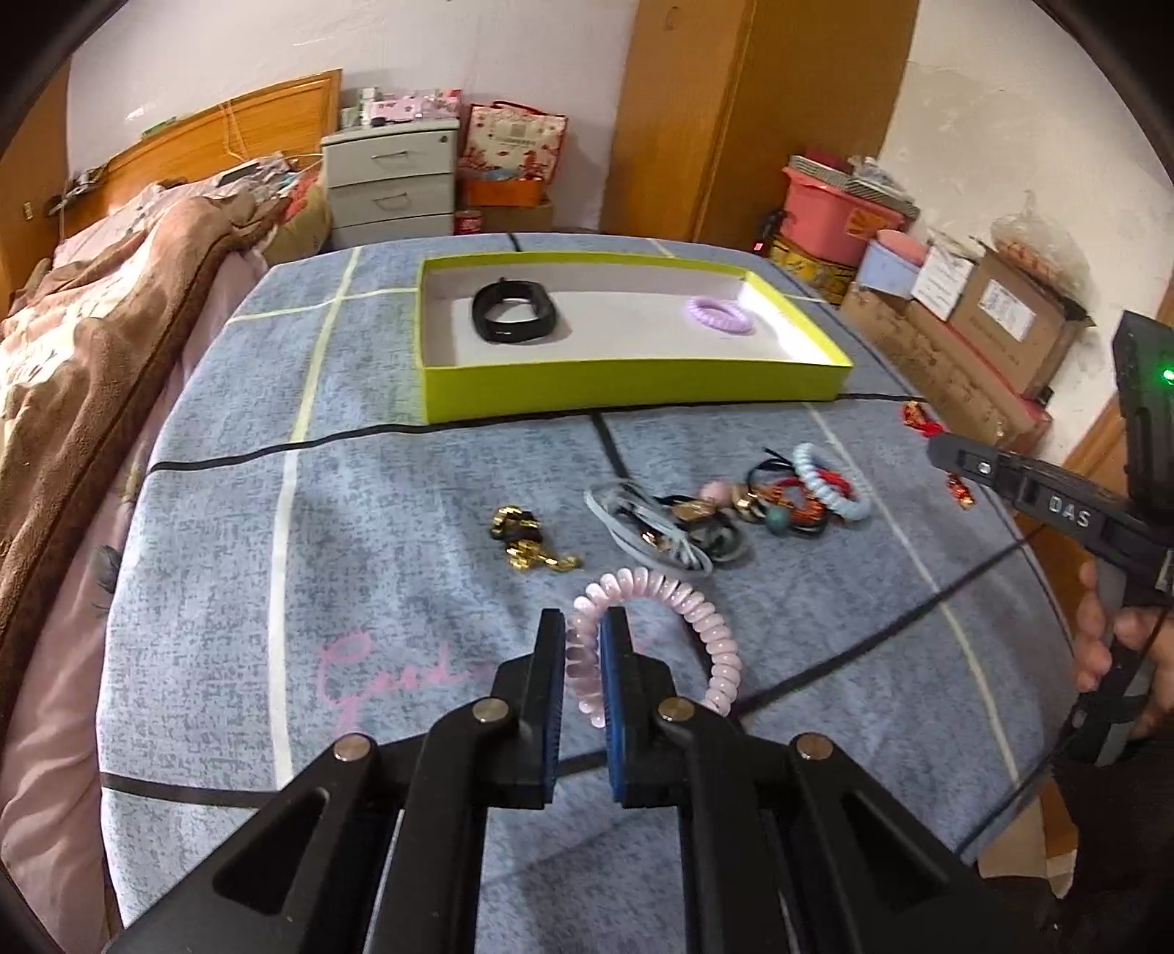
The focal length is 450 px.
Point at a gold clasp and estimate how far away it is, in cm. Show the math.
Position in the image: (528, 550)
Edge pixels: (494, 513), (555, 571)
Apparent span = √((555 - 494)² + (571 - 513)²) = 84 px
Real span ≈ 3.3 cm
Depth = focal length × real span / apparent span = 450 × 3.3 / 84 = 17.7 cm
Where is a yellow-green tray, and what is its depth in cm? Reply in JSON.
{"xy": [623, 385], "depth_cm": 22.6}
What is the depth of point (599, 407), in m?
0.237
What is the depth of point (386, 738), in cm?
12.3
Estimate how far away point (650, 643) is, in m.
0.159
